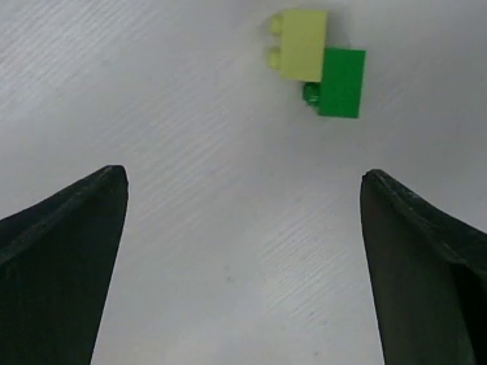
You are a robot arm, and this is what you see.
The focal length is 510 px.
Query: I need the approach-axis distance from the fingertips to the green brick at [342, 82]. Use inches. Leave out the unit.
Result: 3.1
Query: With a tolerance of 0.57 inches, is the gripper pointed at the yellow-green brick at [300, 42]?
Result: No
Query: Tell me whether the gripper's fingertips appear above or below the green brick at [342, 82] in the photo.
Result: Below
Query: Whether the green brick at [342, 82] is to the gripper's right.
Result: Yes
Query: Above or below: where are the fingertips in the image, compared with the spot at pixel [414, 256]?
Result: Above
